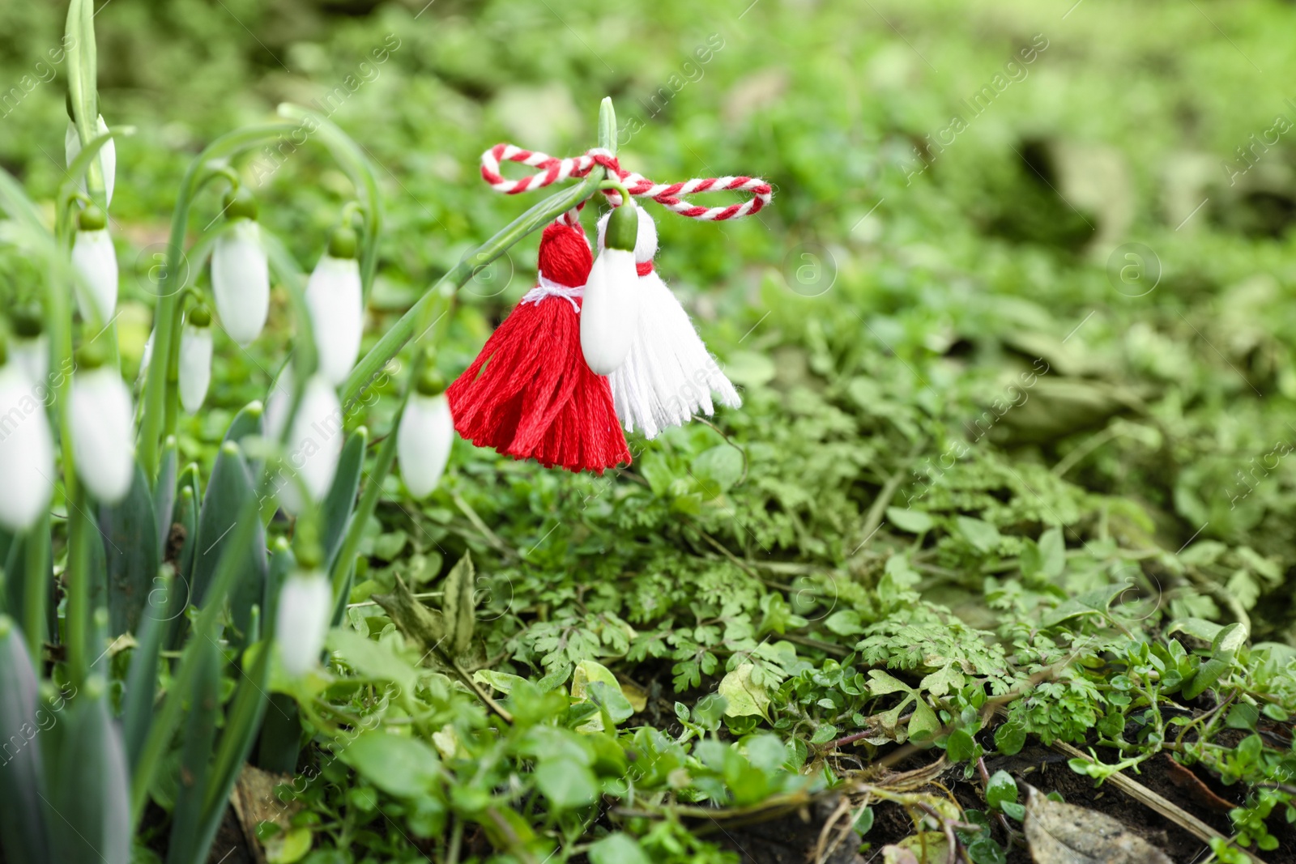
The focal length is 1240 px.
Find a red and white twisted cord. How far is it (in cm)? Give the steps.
Position in the image: (625, 177)
Endpoints: (483, 162), (768, 201)
Size in pixels = √((768 - 483)² + (201 - 162)²) = 288 px
True size ≈ 5.0 cm
Depth = focal length × true size / size in pixels = 1240 × 5.0 / 288 = 21.5 cm
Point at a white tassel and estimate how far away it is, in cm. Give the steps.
Position in the image: (664, 356)
Endpoints: (641, 209), (677, 423)
Size in pixels = √((677 - 641)² + (423 - 209)²) = 217 px
True size ≈ 3.9 cm
Depth = focal length × true size / size in pixels = 1240 × 3.9 / 217 = 22.3 cm
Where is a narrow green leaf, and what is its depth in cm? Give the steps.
Position in the image: (148, 663)
Endpoints: (127, 762), (168, 572)
Size in pixels = √((168 - 127)² + (762 - 572)²) = 194 px
True size ≈ 2.8 cm
Depth = focal length × true size / size in pixels = 1240 × 2.8 / 194 = 17.9 cm
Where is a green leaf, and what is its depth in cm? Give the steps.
Position in the image: (222, 535)
Endpoints: (224, 444), (237, 631)
Size in pixels = √((237 - 224)² + (631 - 444)²) = 187 px
True size ≈ 3.0 cm
Depth = focal length × true size / size in pixels = 1240 × 3.0 / 187 = 19.9 cm
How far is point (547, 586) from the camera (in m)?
0.274
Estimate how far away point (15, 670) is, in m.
0.168
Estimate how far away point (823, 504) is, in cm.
30.8
